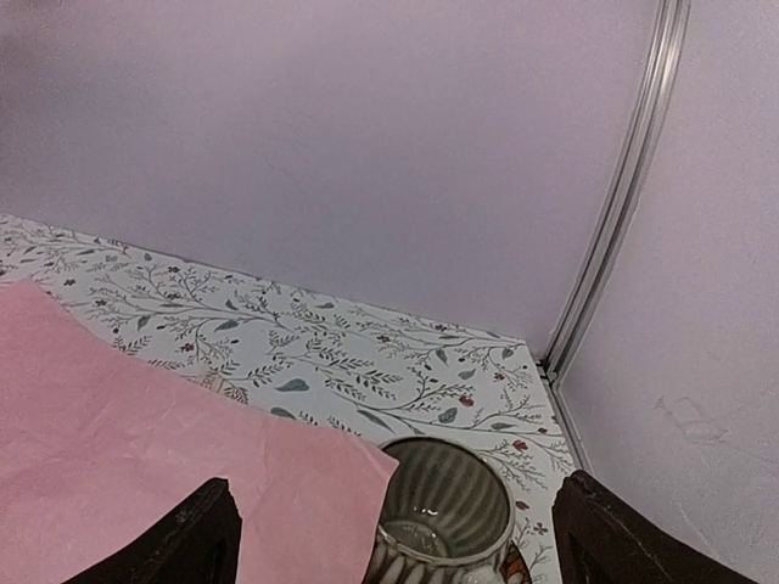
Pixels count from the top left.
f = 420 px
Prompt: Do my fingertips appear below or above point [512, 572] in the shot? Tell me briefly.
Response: The fingertips appear above point [512, 572] in the shot.

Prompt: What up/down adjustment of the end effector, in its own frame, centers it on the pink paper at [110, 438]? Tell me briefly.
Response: Go 110 mm down.

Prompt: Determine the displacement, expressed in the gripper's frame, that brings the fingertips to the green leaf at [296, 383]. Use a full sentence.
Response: The gripper should go 89 mm left, 151 mm down and 239 mm forward.

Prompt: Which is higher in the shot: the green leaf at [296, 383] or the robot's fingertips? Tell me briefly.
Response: In the shot, the green leaf at [296, 383] appears higher than the robot's fingertips.

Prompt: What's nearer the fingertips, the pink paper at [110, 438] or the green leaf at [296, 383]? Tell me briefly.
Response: The nearer one: the pink paper.

